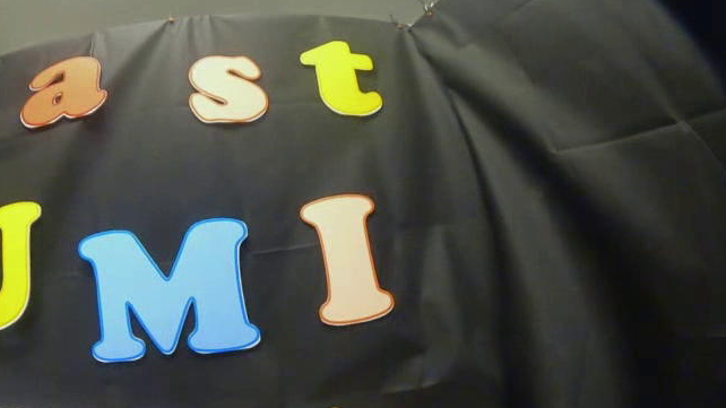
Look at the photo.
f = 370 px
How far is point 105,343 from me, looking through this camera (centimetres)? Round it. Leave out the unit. 50
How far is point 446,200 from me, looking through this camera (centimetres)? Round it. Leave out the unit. 88
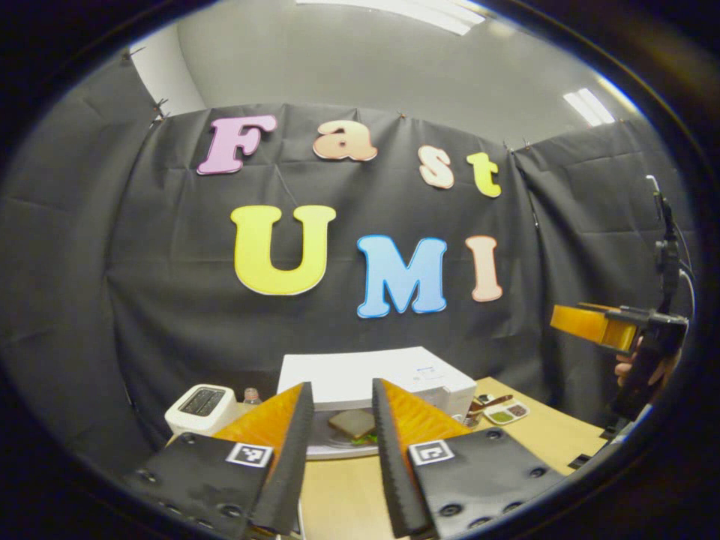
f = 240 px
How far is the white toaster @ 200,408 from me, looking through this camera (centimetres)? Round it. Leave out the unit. 38
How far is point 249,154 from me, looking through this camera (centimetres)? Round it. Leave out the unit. 75
